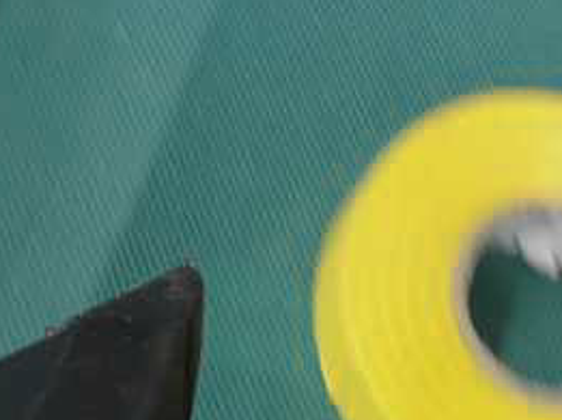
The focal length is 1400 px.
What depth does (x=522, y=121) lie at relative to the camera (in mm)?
254

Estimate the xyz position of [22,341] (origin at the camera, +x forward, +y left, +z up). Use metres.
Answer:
(0.238, 0.044, -0.023)

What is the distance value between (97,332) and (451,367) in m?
0.12

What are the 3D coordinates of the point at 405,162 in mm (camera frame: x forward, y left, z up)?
(246, -22, 8)

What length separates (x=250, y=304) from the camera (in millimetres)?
250

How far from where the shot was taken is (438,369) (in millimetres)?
235

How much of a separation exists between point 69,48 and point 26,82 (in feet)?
0.04

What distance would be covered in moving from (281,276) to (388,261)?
0.076 ft

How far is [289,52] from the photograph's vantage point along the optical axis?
26.9 cm

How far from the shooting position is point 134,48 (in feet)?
0.86

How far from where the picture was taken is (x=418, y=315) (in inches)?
9.34

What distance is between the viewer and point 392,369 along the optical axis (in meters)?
0.23

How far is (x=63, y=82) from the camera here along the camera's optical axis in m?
0.26

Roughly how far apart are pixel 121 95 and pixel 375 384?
0.07 metres

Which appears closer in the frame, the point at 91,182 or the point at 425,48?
the point at 91,182

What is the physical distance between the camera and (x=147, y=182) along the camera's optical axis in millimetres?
253

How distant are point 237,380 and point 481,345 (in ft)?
0.14

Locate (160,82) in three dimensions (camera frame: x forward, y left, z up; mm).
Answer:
(261, 22, 24)

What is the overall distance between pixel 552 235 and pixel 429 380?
0.04 m
